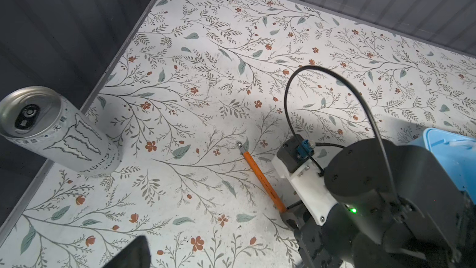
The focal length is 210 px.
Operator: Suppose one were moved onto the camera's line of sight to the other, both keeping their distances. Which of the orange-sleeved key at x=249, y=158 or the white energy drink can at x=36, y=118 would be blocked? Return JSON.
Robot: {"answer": "the orange-sleeved key"}
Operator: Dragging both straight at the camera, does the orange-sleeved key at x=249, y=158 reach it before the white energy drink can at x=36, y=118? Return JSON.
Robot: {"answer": "no"}
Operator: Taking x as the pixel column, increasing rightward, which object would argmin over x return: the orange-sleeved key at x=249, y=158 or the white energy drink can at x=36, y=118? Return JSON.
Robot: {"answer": "the white energy drink can"}
